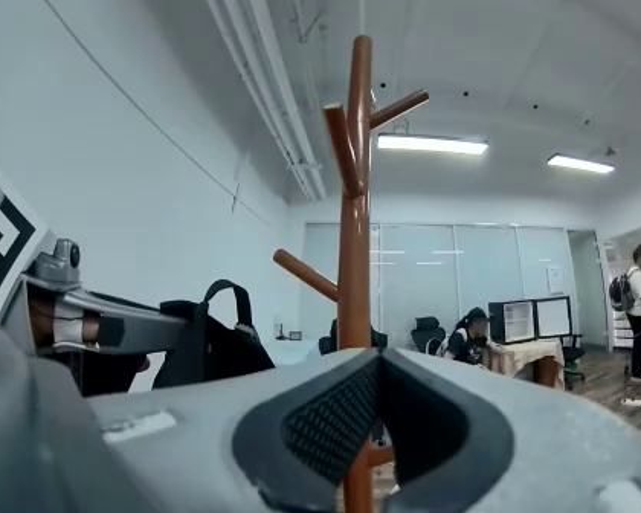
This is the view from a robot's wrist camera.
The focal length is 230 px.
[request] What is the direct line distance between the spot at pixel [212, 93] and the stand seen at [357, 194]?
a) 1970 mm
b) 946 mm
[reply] a
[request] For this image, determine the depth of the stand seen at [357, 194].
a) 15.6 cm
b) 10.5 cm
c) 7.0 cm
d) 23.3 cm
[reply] d
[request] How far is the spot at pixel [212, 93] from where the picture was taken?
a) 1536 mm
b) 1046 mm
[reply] a
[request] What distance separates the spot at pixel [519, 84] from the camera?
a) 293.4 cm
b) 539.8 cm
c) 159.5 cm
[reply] c
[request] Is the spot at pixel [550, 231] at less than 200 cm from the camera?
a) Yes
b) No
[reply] b
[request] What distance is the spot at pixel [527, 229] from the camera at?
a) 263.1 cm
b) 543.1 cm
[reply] a
